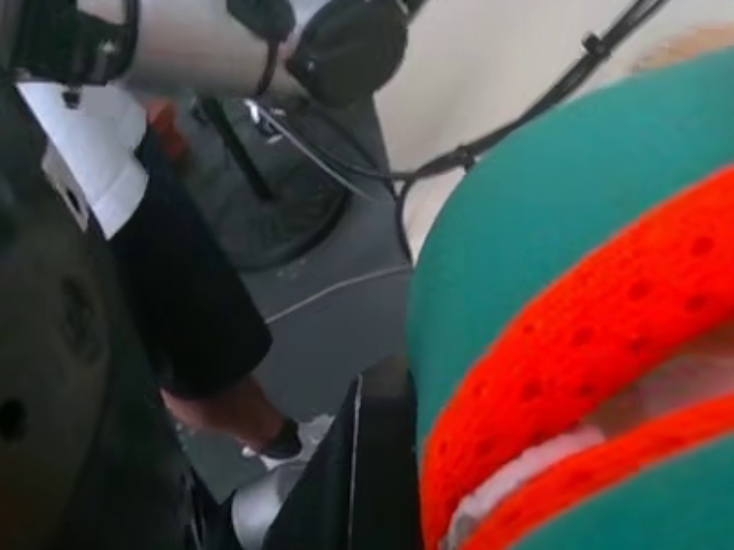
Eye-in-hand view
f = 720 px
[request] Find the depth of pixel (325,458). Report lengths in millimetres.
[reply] 72
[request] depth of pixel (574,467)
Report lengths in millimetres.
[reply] 51
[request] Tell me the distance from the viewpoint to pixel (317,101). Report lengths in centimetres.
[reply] 37.2
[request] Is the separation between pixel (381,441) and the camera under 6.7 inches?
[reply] yep
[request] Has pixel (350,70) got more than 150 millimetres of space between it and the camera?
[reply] yep
